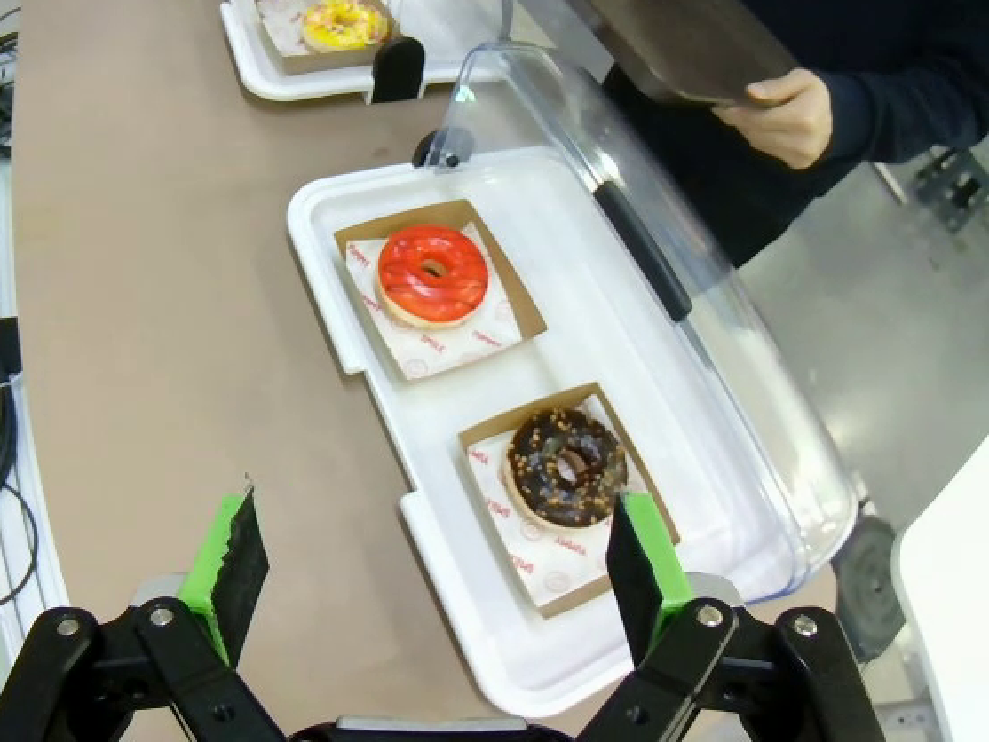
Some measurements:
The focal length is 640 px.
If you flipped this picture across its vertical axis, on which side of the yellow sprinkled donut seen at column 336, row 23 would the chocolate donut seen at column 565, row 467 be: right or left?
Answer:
left
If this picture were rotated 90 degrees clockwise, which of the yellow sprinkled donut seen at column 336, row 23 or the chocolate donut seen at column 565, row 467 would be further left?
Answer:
the chocolate donut
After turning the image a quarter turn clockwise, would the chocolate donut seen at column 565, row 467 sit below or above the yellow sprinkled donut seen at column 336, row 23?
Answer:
below
